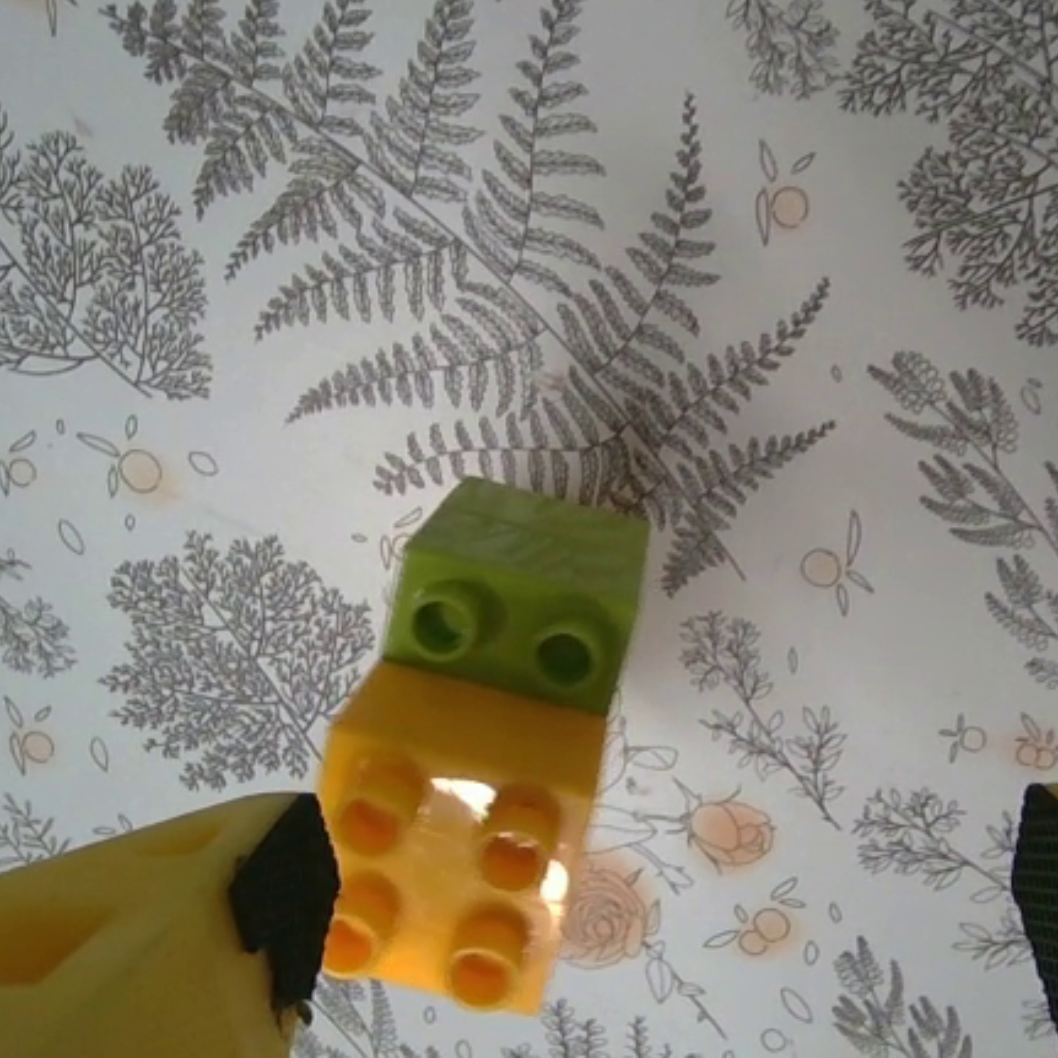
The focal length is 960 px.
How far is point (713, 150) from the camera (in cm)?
18.3
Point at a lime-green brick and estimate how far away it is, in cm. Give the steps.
Location: (519, 592)
Edges: (402, 562), (633, 620)
Apparent size = √((633 − 402)² + (620 − 562)²) = 238 px
Physical size ≈ 3.7 cm
Depth = focal length × physical size ÷ apparent size = 960 × 3.7 ÷ 238 = 14.9 cm
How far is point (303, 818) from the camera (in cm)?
8.8
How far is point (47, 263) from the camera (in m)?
0.19
